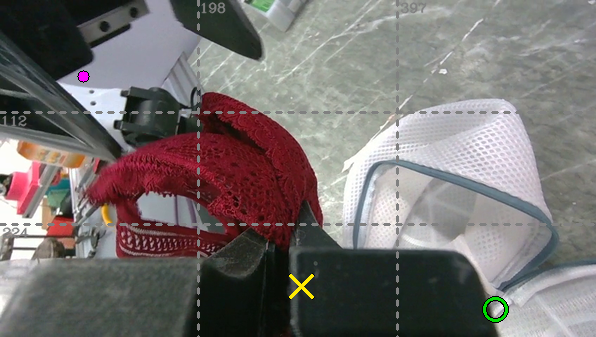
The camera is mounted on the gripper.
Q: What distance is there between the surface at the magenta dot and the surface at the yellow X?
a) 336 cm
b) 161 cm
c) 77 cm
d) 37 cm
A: c
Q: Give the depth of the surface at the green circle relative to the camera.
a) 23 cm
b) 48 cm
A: a
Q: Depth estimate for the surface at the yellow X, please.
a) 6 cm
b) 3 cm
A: b
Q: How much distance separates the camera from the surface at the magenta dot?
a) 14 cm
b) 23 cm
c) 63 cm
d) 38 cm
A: c
